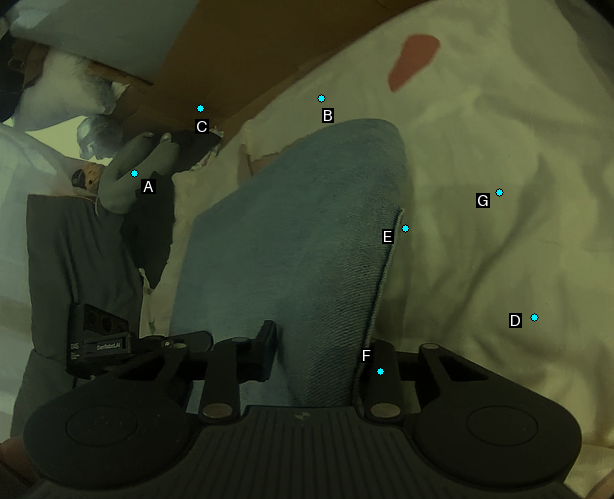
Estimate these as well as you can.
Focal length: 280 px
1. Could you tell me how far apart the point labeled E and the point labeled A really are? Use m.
0.647 m
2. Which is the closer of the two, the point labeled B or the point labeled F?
the point labeled F
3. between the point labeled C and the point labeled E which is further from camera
the point labeled C
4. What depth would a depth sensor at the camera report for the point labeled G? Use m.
0.141 m
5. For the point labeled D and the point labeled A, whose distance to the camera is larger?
the point labeled A
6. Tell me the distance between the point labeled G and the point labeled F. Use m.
0.138 m
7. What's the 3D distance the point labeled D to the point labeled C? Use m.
0.749 m
